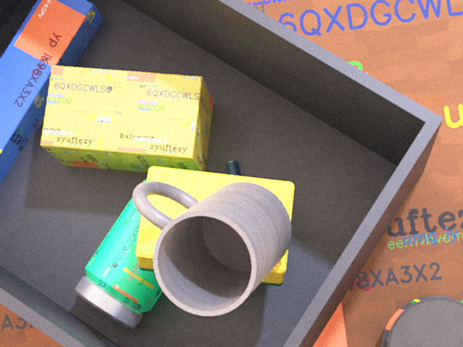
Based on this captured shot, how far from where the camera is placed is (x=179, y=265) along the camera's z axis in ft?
2.290

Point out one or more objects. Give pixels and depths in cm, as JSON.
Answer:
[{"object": "mug", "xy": [211, 247], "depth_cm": 75.3}]

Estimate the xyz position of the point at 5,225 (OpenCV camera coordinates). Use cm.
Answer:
(-18.8, 4.4, 88.8)

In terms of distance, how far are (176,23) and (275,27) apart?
0.170 meters

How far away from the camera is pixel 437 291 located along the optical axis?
0.844 metres

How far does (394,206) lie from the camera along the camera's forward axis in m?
0.767

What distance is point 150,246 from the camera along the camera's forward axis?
761 millimetres

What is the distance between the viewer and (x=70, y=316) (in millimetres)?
833

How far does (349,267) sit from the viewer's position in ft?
2.254

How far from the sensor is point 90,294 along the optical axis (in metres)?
0.811

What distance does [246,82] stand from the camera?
89.2 centimetres

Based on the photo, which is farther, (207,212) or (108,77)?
(108,77)

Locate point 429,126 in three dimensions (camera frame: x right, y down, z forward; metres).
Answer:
(0.130, -0.031, 0.699)

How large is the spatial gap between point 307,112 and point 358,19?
0.092 metres

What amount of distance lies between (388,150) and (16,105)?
0.994ft

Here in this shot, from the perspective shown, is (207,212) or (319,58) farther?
(319,58)

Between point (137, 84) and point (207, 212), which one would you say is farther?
point (137, 84)

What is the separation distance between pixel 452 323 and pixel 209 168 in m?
0.265
